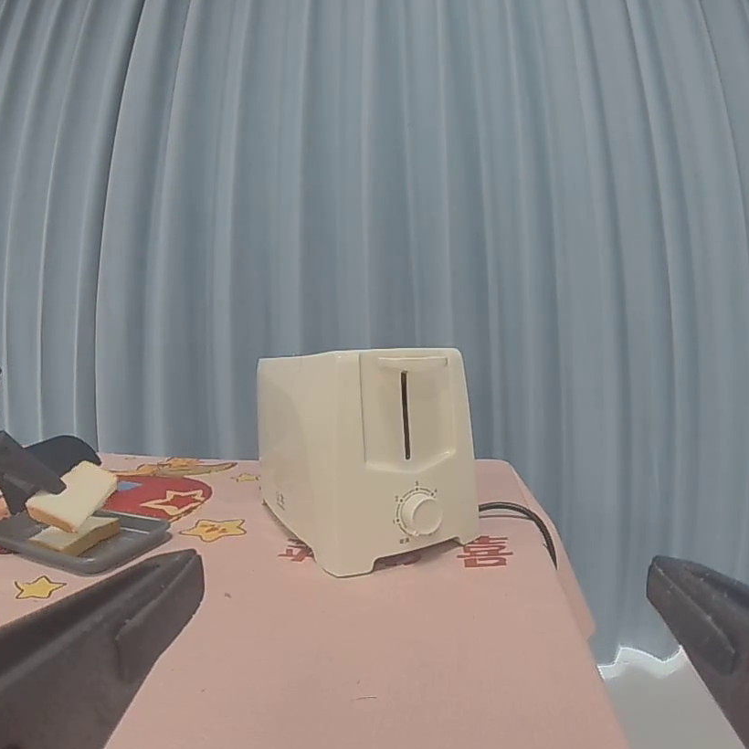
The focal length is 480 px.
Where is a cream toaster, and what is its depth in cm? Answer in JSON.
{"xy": [365, 433], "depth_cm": 32.5}
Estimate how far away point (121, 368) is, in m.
1.231
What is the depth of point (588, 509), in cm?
114.7
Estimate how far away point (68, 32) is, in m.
1.361
